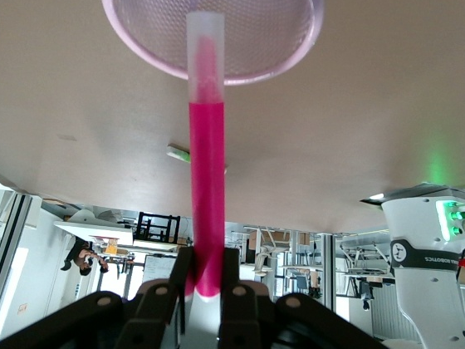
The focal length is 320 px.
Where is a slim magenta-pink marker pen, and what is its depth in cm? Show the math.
Location: (207, 149)
Opposite edges: (205, 12), (205, 297)
Apparent size = 297 - 12 = 285 px
True size ≈ 12.5 cm
Distance from the camera = focal length × true size / apparent size = 320 × 12.5 / 285 = 14.0 cm
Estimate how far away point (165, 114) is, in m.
0.42
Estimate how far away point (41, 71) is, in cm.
35.4
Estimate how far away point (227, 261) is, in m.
0.14
